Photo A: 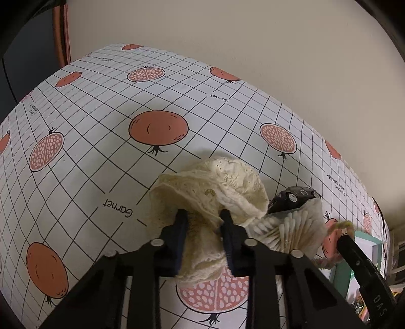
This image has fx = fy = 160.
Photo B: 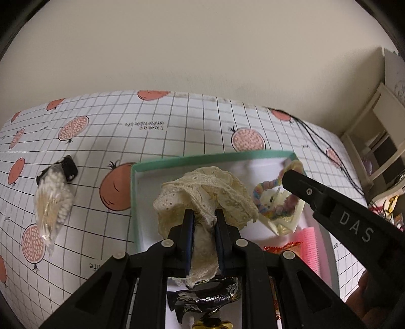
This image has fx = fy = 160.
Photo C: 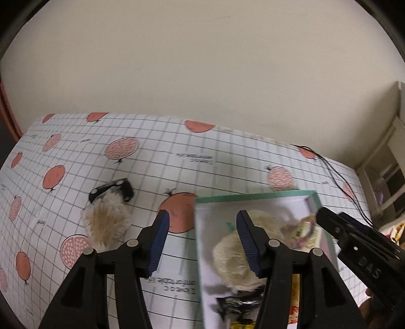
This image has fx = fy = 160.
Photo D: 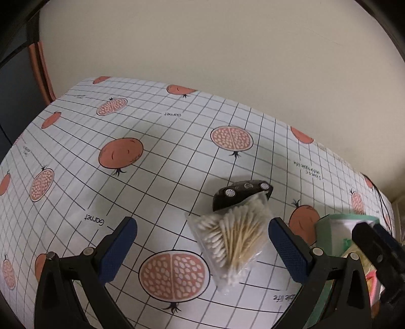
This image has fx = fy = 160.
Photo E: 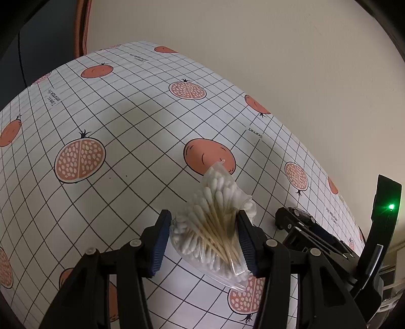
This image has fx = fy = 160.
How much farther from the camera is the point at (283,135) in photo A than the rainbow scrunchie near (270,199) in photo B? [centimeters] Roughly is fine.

6

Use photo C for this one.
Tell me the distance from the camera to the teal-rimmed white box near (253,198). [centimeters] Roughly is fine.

23

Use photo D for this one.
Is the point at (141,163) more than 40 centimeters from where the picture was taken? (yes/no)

no

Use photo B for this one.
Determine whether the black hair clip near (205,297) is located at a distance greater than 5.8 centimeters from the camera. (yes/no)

yes

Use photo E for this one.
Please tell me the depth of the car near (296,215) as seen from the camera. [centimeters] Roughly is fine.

17

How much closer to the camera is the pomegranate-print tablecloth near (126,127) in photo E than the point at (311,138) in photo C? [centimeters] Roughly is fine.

21

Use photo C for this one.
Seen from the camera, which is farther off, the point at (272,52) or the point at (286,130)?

point at (286,130)

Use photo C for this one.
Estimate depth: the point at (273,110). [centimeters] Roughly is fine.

36

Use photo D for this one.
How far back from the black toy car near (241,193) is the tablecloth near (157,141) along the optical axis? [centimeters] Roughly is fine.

7

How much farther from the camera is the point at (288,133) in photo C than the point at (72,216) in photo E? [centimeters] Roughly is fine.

28

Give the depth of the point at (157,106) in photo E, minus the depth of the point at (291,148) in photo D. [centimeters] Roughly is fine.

-4

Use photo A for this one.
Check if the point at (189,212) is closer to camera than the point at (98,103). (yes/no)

yes

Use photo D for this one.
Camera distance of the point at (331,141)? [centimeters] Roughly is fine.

29

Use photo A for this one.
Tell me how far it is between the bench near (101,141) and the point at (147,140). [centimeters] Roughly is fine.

6

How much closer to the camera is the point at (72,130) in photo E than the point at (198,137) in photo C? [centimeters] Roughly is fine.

18

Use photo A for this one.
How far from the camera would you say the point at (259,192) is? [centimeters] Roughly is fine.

14

